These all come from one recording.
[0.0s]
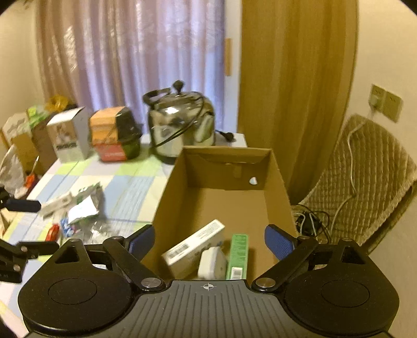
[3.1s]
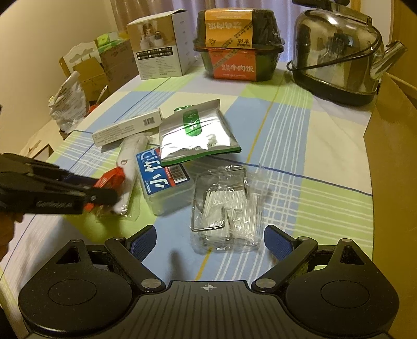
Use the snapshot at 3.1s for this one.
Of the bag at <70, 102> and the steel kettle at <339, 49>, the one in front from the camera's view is the steel kettle.
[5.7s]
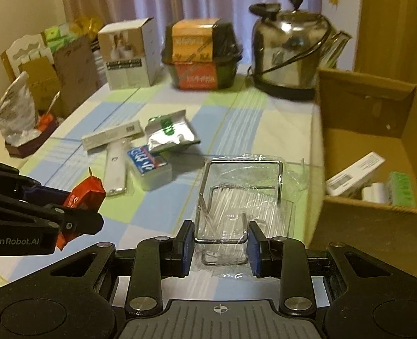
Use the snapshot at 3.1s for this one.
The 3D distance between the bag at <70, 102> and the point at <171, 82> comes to 84 centimetres.
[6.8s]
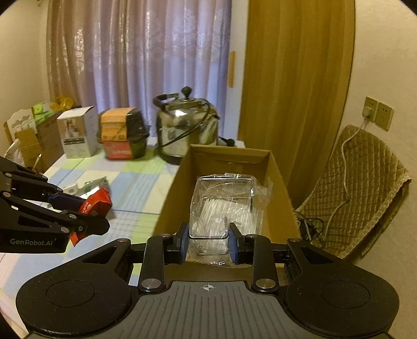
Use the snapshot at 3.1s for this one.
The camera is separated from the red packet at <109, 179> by 20 centimetres.
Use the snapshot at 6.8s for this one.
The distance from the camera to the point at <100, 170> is 62 centimetres.
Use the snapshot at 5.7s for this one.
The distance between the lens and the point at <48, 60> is 106 centimetres.
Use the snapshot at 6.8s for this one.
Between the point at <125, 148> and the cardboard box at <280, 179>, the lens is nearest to the cardboard box at <280, 179>.
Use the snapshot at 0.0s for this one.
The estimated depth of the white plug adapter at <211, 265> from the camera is 29 centimetres.
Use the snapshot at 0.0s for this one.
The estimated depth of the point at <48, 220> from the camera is 42 centimetres.
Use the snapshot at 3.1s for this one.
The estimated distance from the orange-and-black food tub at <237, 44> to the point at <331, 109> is 23 centimetres.
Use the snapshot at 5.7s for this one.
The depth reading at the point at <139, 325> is 5 centimetres.
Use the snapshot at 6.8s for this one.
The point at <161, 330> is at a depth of 4 centimetres.
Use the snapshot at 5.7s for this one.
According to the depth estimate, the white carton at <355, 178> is 29 centimetres from the camera.
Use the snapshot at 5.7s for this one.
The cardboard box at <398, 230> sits 19 centimetres from the camera.
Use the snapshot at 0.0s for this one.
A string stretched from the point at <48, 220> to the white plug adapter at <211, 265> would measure 49 centimetres.
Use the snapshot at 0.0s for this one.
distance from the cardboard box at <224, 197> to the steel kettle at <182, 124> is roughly 24 centimetres
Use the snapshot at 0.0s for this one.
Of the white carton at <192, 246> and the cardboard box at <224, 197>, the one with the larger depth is the cardboard box.
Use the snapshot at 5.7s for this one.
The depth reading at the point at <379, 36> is 60 centimetres.
